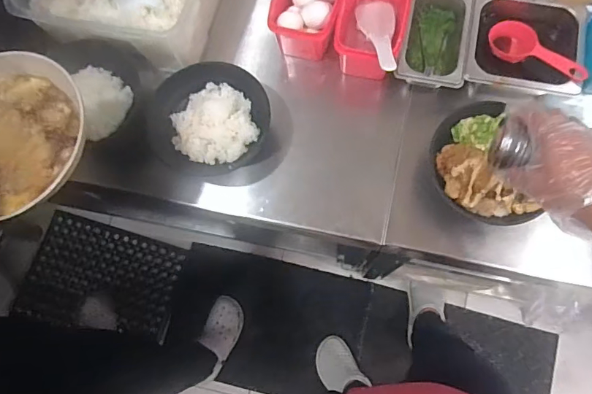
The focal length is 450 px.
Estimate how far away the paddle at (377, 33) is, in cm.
70.0
